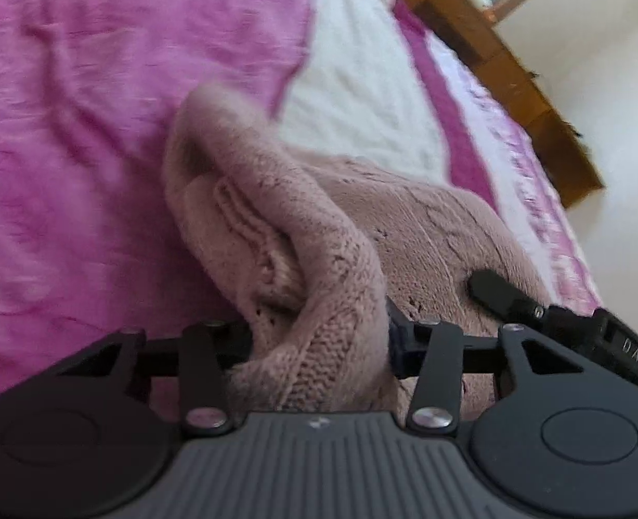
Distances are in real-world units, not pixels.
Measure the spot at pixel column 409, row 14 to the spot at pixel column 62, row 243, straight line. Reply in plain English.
My estimate is 134.2 cm.
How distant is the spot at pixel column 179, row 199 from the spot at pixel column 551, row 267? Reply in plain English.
My estimate is 81.9 cm.
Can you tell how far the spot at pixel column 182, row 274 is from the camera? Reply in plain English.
18.8 cm from the camera.
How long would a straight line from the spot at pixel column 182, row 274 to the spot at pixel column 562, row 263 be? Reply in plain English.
It's about 92.4 cm.
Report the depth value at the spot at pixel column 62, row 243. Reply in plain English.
The camera is 14.9 cm from the spot at pixel column 62, row 243.
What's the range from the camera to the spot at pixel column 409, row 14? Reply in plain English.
111.2 cm, roughly.
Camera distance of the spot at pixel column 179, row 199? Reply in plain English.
Looks like 15.8 cm.
